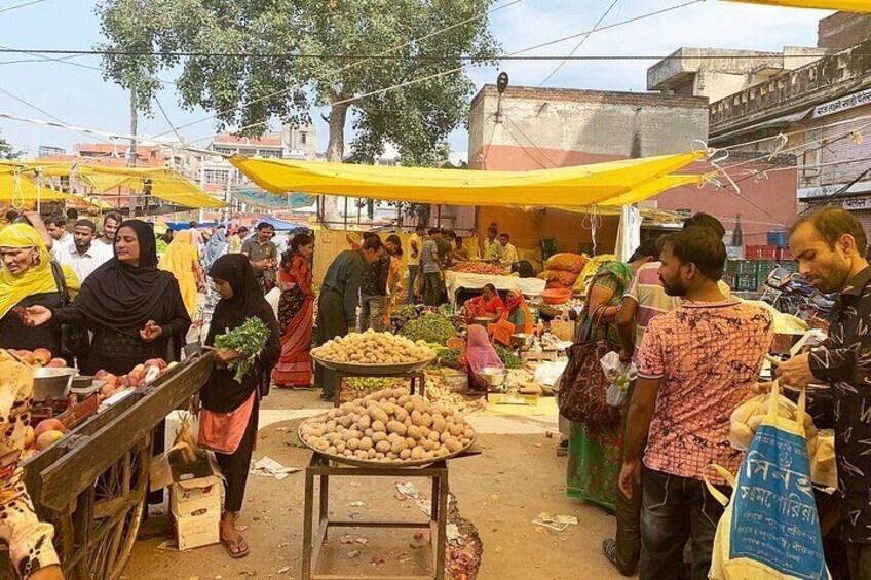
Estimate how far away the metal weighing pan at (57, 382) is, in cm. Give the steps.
Opposite edges: (33, 373), (76, 373)
True span ≈ 20.2 cm
Span in pixels = 76 - 33 = 43 px
Focal length ≈ 650 px
Distance = focal length × true span / span in pixels = 650 × 20.2 / 43 = 305.3 cm
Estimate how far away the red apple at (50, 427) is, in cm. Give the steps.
Opposite edges: (34, 429), (65, 427)
True span ≈ 13.0 cm
Span in pixels = √((65 - 34)² + (429 - 427)²) = 31 px
Distance = focal length × true span / span in pixels = 650 × 13.0 / 31 = 272.6 cm
